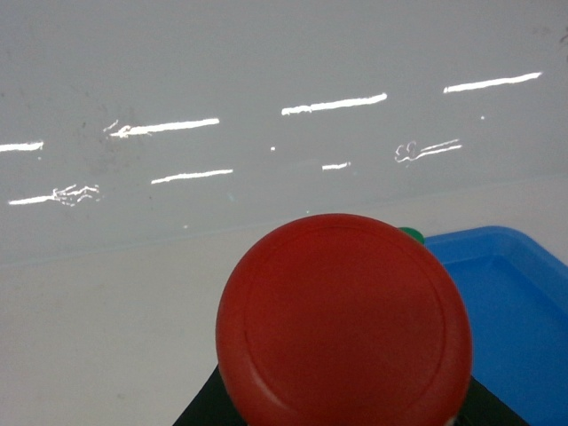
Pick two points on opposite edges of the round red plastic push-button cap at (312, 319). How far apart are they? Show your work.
Real size ≈ 4.6 cm
Opposite edges: (217, 319), (467, 319)
Size in the image = 467 − 217 = 250 px
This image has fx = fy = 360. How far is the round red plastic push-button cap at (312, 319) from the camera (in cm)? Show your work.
Distance = focal length × real size ÷ size in the image = 360 × 4.6 ÷ 250 = 6.6 cm
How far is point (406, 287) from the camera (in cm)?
6.4
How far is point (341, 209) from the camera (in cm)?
58.6
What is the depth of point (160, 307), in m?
0.437
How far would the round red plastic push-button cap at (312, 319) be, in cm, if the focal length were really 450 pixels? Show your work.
Distance = focal length × real size ÷ size in the image = 450 × 4.6 ÷ 250 = 8.3 cm
